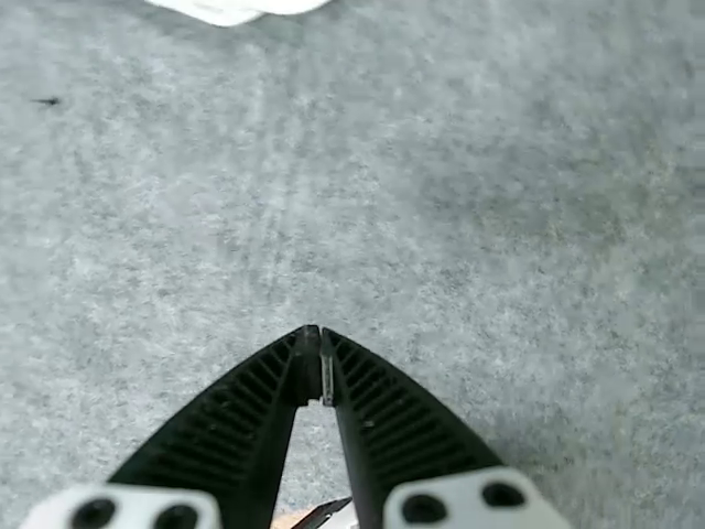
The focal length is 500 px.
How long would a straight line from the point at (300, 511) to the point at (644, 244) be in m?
0.176 m
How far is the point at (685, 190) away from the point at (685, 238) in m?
0.018 m
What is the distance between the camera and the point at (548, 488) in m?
0.215 m
